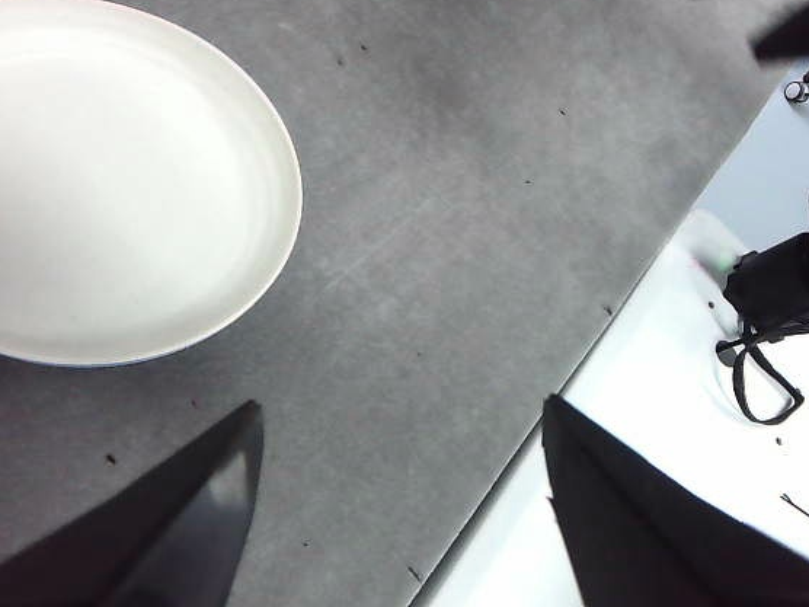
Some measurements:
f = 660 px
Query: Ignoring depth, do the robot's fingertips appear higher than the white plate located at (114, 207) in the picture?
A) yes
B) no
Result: B
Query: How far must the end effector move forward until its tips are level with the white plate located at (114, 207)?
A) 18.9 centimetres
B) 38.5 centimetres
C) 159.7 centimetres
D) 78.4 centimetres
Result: A
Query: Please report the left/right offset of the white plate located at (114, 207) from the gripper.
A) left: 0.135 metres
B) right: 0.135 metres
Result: A
